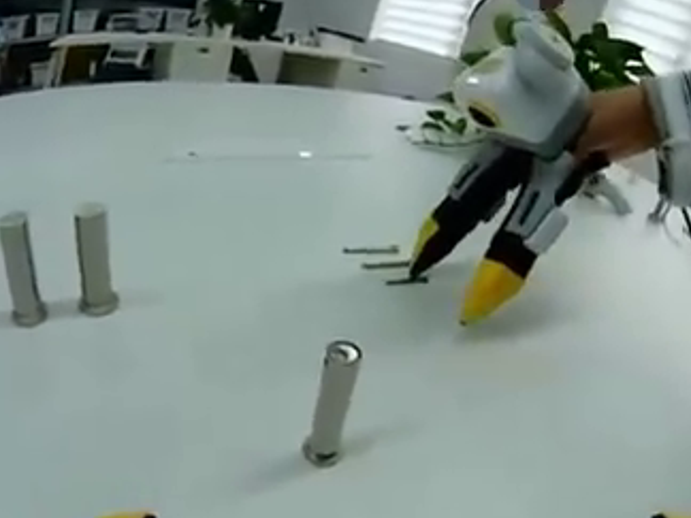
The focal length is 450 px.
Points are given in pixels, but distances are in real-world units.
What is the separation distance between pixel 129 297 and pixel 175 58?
2.80 metres

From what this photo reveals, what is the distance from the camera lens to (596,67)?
29.24 inches

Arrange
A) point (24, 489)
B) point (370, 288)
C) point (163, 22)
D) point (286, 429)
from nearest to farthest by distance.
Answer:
point (24, 489)
point (286, 429)
point (370, 288)
point (163, 22)

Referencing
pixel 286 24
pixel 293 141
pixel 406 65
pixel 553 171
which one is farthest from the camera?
pixel 286 24

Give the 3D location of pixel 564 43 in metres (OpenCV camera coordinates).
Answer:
(0.130, -0.140, 0.236)

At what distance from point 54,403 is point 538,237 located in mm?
301

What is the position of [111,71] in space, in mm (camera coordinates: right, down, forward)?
(-2363, -1947, 3836)

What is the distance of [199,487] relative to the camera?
0.17 meters

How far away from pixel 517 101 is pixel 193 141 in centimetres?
44.4

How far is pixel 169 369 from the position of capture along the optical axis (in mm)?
222

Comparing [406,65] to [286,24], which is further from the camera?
[286,24]

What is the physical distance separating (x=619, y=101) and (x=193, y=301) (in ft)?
1.04

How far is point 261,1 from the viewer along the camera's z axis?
10.839ft

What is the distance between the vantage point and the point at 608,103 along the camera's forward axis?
26.4 cm

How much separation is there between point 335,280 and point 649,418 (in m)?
0.26

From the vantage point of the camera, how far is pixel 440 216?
33.7cm

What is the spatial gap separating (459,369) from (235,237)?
0.20 metres

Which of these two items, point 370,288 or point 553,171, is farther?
point 370,288

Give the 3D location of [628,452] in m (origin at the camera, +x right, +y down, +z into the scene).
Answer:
(0.177, 0.118, 0.224)

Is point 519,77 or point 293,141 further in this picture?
point 293,141

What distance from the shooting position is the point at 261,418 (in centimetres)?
20.6

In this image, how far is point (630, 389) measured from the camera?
11.22 inches

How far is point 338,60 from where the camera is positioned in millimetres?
3156
